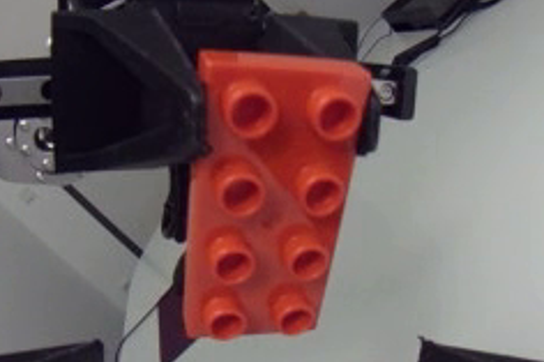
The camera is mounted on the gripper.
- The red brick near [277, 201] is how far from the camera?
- Approx. 105 millimeters
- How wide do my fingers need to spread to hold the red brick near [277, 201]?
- Approx. 30 millimeters
